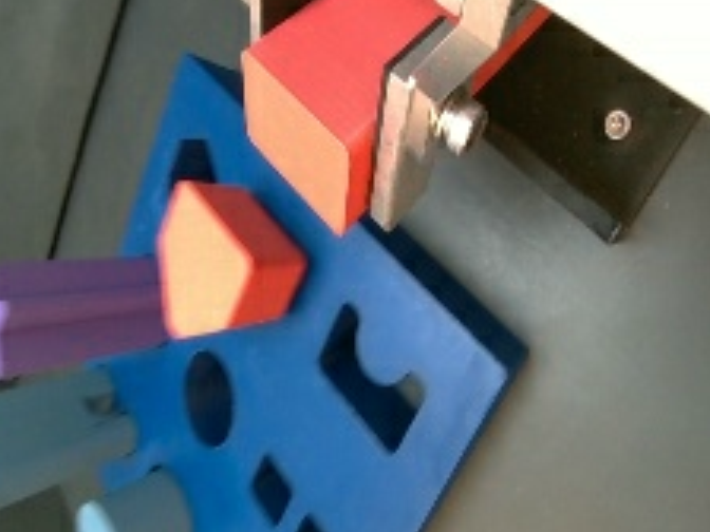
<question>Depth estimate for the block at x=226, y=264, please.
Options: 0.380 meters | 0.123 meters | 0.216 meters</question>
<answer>0.216 meters</answer>
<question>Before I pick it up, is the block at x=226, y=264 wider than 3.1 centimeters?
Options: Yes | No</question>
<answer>Yes</answer>
